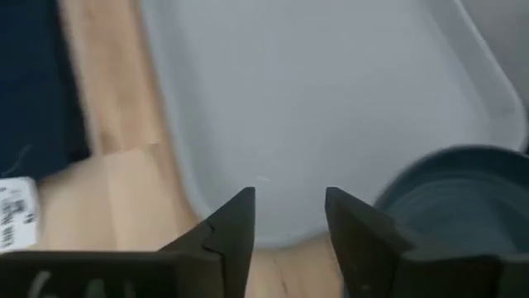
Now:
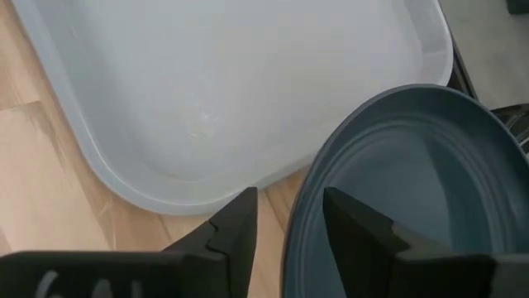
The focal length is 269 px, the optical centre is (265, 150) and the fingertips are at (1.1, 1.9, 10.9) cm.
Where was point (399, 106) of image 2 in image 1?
[457, 163]
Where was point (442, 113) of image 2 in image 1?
[505, 173]
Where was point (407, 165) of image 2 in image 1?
[469, 221]
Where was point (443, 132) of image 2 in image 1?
[507, 192]
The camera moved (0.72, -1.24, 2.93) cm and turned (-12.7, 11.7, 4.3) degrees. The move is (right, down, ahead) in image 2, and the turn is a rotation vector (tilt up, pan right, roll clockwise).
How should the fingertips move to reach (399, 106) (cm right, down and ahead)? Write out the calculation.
Match in image 1: (457, 163)
Lens distortion: small, but there's too little parallax to triangulate reliably
Depth by eye ~ 15.1 cm
Right of the camera = (x - centre x) * depth / focal length = (399 - 265) * 15.1 / 269 = 7.5 cm
Down from the camera = (y - centre y) * depth / focal length = (106 - 150) * 15.1 / 269 = -2.5 cm
Offset = (right, down, depth) - fingertips = (7.5, -2.5, 15.1) - (1.1, 1.9, 10.9) = (6.4, -4.4, 4.2) cm
If I closed now, would that point be between the fingertips? no
